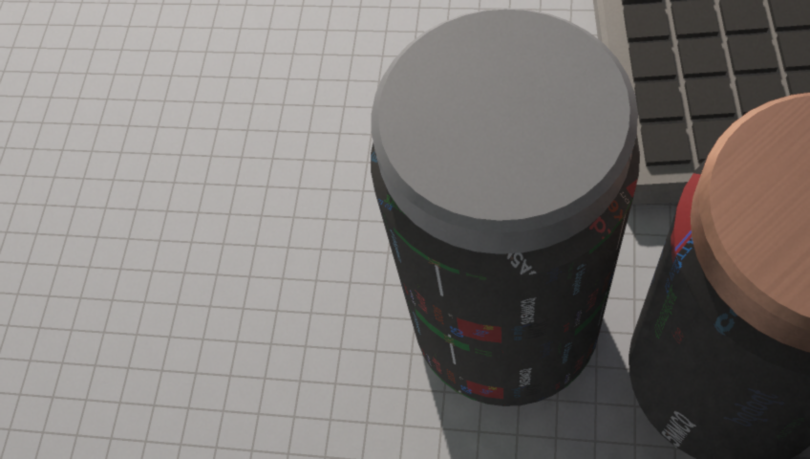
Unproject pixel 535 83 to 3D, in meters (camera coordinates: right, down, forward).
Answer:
(0.030, -0.034, 0.210)

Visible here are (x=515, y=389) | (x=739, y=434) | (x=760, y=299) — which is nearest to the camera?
(x=760, y=299)

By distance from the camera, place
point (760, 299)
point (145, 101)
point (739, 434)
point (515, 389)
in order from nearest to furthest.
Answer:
point (760, 299) → point (739, 434) → point (515, 389) → point (145, 101)

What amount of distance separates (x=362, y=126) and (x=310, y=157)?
25mm

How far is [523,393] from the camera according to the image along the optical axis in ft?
0.98

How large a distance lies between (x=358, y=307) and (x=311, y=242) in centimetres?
3.4

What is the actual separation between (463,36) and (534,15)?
1.8 cm

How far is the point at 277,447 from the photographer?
0.32 m

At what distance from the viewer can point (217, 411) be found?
0.33 metres

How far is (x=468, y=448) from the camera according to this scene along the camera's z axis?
0.31 metres

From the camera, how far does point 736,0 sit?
0.36m

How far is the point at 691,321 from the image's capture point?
0.23m

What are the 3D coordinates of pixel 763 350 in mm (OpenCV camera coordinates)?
(82, 28, 209)

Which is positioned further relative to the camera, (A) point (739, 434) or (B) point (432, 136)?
(A) point (739, 434)

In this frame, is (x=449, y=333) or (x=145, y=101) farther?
(x=145, y=101)

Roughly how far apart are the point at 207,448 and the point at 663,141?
200 mm

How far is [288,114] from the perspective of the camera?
38.3 cm

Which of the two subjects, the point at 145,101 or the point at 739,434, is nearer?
the point at 739,434

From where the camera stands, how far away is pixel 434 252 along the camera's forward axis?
215mm

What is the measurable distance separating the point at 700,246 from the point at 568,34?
58mm

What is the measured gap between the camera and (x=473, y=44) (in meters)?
0.22

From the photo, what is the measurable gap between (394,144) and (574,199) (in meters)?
0.04

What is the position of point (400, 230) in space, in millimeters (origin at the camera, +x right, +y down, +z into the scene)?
(-1, 0, 219)
